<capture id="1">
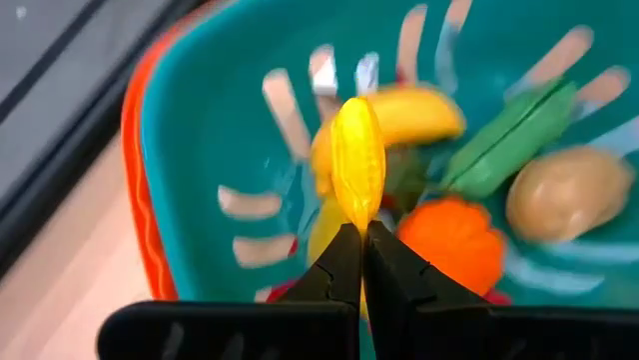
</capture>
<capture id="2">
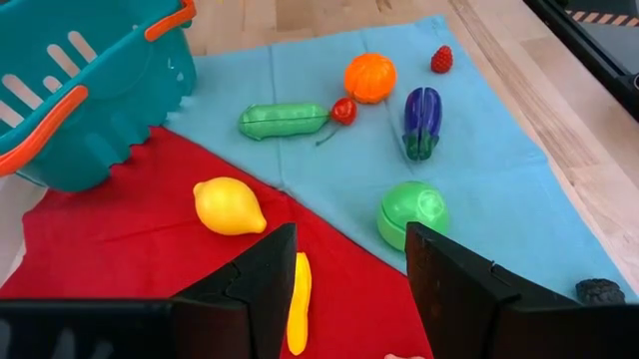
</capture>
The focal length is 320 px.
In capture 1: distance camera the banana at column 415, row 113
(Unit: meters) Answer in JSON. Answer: {"answer_m": 0.174}
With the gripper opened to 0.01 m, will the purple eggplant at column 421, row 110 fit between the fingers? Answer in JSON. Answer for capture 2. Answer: {"answer": false}
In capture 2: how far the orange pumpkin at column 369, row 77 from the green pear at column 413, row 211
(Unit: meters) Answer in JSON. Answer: {"answer_m": 0.157}
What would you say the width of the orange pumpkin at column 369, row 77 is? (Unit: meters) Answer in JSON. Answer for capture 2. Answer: {"answer_m": 0.051}
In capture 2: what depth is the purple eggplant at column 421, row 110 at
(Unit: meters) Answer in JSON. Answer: {"answer_m": 0.281}
